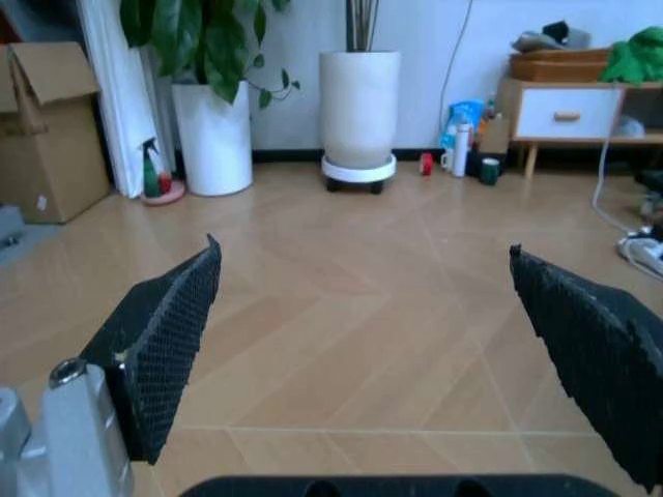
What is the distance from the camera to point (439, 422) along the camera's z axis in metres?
0.706

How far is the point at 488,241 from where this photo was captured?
1.309 metres

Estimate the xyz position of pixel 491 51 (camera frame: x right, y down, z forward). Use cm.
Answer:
(93.6, -85.9, 191.3)

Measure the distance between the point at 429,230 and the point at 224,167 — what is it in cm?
101.8

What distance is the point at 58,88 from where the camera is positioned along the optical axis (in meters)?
1.377

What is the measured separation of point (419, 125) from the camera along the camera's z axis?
207.5cm

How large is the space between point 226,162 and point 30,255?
83.0 cm

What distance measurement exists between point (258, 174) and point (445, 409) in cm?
155.7

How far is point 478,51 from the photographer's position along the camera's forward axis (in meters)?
1.916

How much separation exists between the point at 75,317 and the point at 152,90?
100.7 cm

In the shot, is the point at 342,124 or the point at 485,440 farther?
the point at 342,124

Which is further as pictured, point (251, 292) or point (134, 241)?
point (134, 241)

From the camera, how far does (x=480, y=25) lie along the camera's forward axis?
187.1 cm

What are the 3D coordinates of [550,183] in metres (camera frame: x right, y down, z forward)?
(1.196, -0.270, 1.793)

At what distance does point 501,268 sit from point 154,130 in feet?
5.436

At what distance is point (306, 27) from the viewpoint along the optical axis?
192.5cm

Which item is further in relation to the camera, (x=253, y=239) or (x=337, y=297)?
(x=253, y=239)

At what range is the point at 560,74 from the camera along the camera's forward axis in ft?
5.500

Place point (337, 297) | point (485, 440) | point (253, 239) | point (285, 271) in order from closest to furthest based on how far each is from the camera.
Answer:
1. point (485, 440)
2. point (337, 297)
3. point (285, 271)
4. point (253, 239)

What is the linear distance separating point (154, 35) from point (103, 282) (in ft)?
2.494

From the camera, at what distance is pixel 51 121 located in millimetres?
1393

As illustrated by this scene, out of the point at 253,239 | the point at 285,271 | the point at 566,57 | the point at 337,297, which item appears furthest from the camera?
the point at 566,57

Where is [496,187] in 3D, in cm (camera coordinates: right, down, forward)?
(88.4, -24.7, 175.6)
